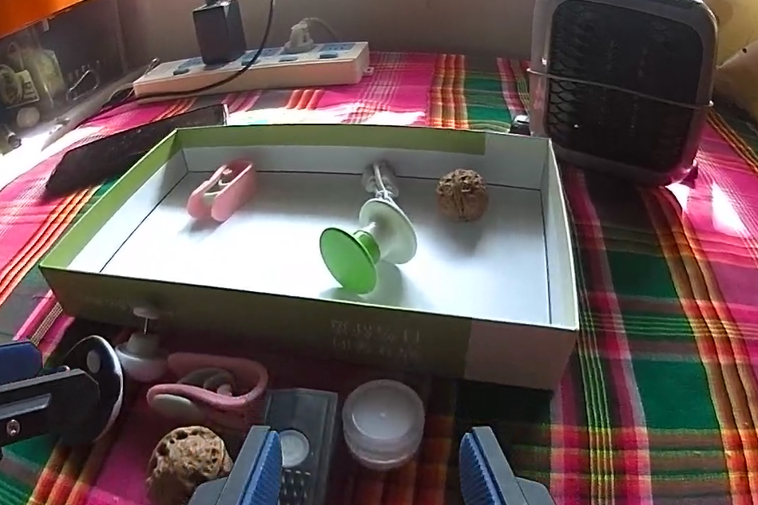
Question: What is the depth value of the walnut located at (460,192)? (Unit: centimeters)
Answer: 24.1 centimeters

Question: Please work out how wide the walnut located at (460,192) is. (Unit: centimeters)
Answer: 2.6 centimeters

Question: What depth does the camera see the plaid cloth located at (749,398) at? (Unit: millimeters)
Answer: 165 millimeters

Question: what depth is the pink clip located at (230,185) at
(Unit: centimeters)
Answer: 26.9 centimeters

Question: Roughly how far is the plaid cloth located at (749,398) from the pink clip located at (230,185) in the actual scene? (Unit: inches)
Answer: 11.4 inches

